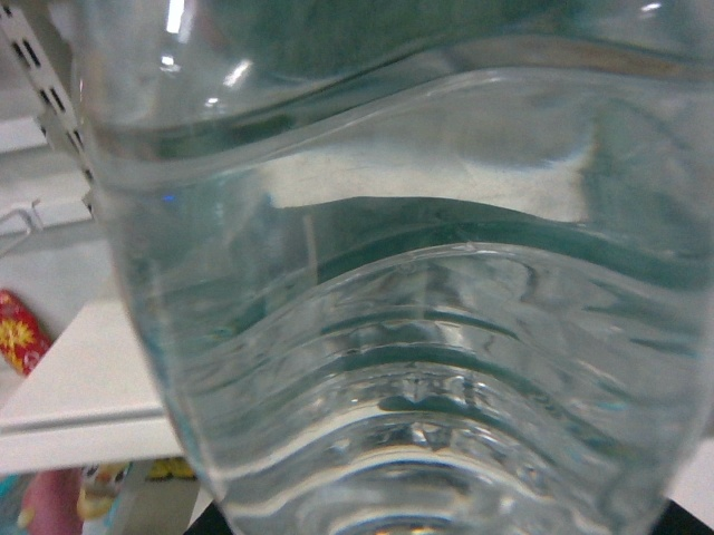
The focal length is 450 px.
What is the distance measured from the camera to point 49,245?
610mm

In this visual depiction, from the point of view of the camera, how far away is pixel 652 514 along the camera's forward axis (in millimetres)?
63

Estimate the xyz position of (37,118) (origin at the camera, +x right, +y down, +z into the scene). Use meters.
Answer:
(-0.365, -0.181, 0.491)

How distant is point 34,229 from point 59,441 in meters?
0.38

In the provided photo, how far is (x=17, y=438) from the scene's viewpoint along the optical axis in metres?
0.30

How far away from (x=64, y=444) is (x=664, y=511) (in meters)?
0.35

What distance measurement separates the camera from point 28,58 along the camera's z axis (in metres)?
0.48

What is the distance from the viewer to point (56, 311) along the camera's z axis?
683 millimetres

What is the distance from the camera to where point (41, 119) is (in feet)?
1.63

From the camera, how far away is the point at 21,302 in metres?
0.67

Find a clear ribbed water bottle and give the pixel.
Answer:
(413, 290)

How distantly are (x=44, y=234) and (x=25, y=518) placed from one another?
1.144 feet

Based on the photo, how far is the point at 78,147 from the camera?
53.9 cm

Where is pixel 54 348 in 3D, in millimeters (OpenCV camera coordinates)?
(-259, 56, 368)
